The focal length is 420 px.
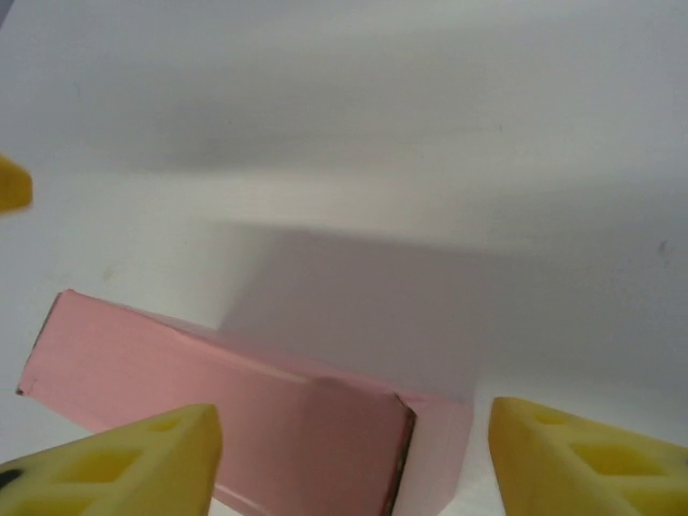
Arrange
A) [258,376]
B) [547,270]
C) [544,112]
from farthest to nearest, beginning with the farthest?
[544,112] > [547,270] > [258,376]

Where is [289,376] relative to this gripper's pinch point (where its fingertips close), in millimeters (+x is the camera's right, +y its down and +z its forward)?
(-17, -2, 25)

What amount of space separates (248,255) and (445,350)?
132 millimetres

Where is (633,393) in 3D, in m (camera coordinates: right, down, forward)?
(0.113, 0.054, 0.164)

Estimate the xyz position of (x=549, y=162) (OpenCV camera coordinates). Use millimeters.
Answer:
(100, -47, 205)

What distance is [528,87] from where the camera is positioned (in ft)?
0.728

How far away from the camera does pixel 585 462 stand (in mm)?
65

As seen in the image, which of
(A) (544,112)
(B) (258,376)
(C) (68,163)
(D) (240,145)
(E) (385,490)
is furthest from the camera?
(C) (68,163)

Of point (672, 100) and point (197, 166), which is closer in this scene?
point (672, 100)

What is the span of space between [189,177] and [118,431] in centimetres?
25.3

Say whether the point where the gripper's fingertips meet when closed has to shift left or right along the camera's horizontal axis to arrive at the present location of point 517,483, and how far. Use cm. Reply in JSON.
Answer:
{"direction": "right", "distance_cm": 3.2}

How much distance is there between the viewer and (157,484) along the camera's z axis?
0.067m

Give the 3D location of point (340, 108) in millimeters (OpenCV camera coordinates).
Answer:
(-4, -96, 268)

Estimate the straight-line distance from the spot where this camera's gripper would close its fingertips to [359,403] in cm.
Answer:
1.5

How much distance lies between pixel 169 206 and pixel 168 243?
2.9 centimetres

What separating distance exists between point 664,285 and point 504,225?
0.226 ft

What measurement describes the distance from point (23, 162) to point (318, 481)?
45.0cm

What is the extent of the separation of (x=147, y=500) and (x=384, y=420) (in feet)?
0.182

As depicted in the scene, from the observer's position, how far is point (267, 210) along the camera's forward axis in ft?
0.872

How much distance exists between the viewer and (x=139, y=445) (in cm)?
7.2

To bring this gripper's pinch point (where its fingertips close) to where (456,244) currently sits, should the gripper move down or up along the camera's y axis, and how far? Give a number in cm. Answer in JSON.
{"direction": "up", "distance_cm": 4.2}

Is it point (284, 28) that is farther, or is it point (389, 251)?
point (284, 28)

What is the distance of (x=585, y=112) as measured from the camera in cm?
20.6

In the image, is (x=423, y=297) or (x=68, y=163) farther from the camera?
(x=68, y=163)

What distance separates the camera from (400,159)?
23.9 centimetres

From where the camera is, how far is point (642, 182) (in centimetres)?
18.6

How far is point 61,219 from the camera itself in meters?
0.351
